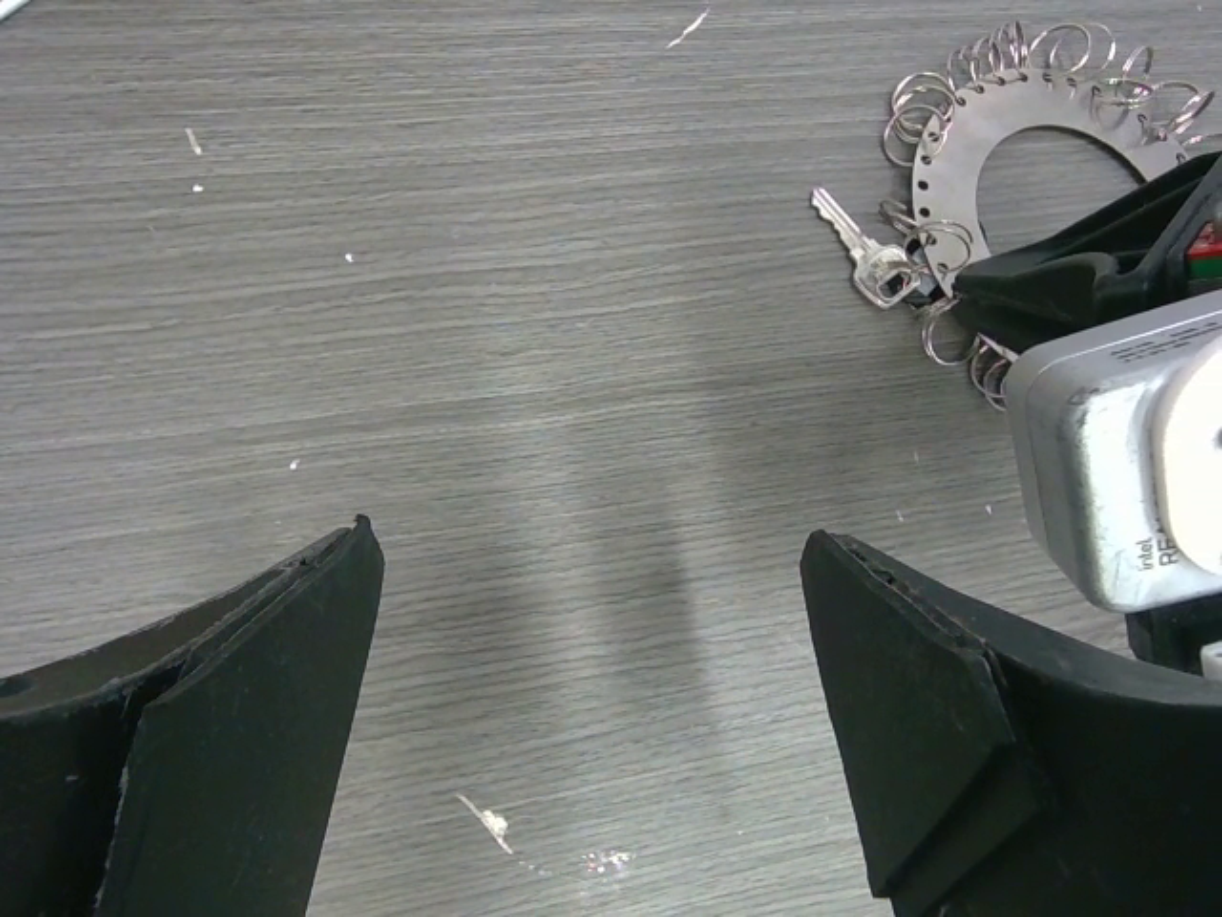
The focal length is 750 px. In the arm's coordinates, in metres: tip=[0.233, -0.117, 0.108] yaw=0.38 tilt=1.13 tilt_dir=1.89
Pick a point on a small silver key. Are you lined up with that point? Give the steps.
Small silver key: pixel (884, 272)
Going straight down, the gripper lands at: (558, 591)
Gap right in the picture ≈ 0.118 m
Gap up in the picture ≈ 0.119 m
Picture right, in the arm's axes = (cos(yaw), sin(yaw)) = (cos(0.38), sin(0.38)) = (0.929, 0.371)
Picture up, in the arm's axes = (-sin(yaw), cos(yaw)) = (-0.371, 0.929)
Move = gap right × picture right + gap up × picture up = 0.118 × (0.929, 0.371) + 0.119 × (-0.371, 0.929) = (0.065, 0.154) m
Target = tip + move = (0.233, -0.117) + (0.065, 0.154) = (0.298, 0.037) m
Distance to move = √(0.065² + 0.154²) = 0.167 m
Lined up (within 0.02 m)? 0.167 ≥ 0.02, so no
